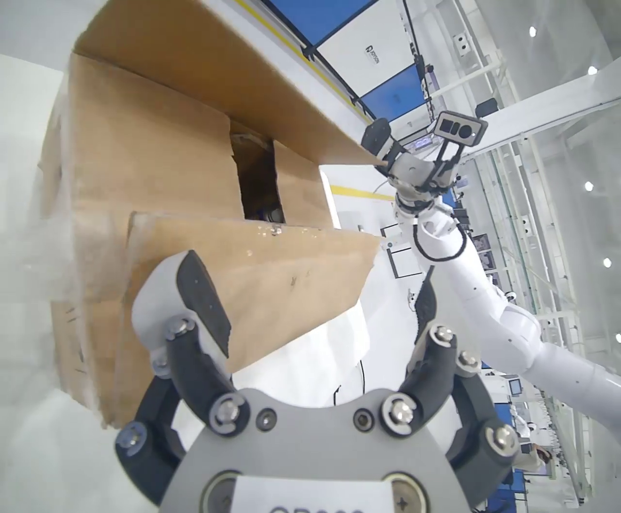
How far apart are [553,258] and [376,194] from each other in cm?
492.7

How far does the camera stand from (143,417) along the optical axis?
0.226 feet

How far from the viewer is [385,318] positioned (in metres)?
2.602

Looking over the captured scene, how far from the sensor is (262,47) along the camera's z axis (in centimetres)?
173.4

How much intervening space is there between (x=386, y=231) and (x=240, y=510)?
336.3 cm

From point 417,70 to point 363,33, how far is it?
1.163 metres

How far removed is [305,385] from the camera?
0.473 m

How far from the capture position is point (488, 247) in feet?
18.739

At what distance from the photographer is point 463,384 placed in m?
0.076

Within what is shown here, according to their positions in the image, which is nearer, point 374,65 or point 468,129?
point 468,129

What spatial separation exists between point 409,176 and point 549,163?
7.106 meters

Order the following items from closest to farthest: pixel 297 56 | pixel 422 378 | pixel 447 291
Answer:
pixel 422 378 < pixel 447 291 < pixel 297 56

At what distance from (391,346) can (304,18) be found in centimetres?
338.4

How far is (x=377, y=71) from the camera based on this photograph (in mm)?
2897

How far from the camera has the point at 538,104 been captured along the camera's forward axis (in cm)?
376.6

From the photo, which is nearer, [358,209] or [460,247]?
[460,247]

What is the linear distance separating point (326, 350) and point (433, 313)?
1.681 ft

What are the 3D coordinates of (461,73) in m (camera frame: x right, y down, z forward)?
(3.178, -3.957, 4.691)

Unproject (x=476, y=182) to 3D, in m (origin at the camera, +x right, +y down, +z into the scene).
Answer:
(4.073, -1.853, 5.638)

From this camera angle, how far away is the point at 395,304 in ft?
9.645

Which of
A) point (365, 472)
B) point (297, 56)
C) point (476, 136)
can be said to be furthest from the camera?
point (297, 56)

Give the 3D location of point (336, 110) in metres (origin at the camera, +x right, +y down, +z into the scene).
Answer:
(0.278, -1.780, 2.759)

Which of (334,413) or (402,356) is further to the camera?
(402,356)
